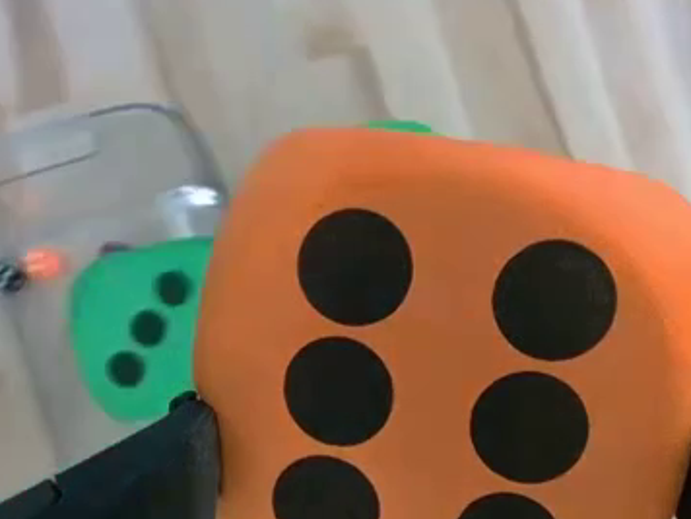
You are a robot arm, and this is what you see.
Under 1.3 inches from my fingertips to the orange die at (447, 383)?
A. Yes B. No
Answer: A
